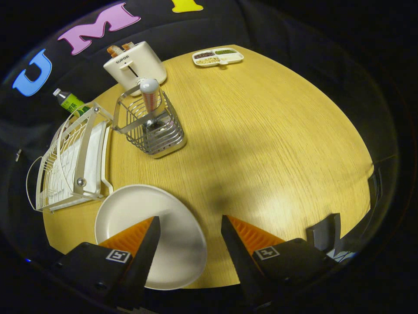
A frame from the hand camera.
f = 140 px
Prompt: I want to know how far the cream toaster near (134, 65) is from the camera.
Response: Around 23.6 centimetres.

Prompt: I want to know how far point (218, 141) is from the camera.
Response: Around 22.2 centimetres.

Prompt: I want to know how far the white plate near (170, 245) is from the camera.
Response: Around 15.8 centimetres.

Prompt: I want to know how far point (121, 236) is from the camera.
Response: Around 8.5 centimetres.

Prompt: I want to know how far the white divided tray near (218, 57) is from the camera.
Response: Around 32.9 centimetres.

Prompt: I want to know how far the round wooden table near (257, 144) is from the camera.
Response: Around 20.7 centimetres.

